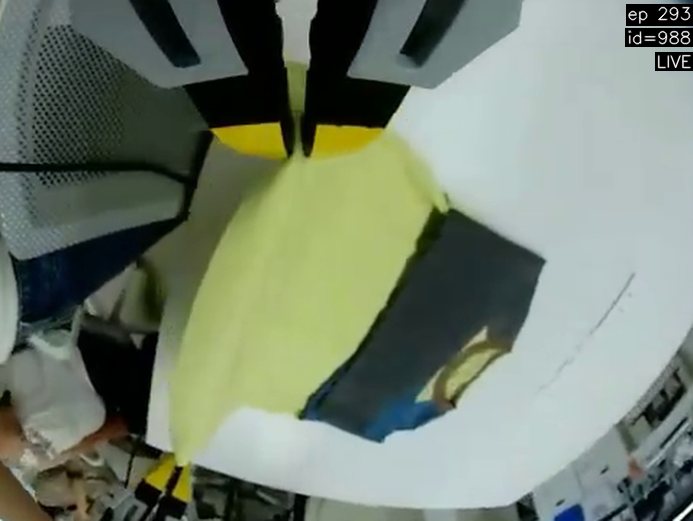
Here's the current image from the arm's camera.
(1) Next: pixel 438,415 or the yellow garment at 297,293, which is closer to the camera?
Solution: yellow garment at 297,293
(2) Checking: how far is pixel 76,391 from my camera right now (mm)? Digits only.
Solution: 596
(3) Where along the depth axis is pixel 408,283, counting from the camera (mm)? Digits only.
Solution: 307
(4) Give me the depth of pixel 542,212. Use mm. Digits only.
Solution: 288
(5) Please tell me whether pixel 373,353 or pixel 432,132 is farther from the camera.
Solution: pixel 373,353
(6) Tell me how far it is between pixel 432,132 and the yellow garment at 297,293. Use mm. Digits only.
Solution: 203
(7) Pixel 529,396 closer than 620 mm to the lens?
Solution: yes
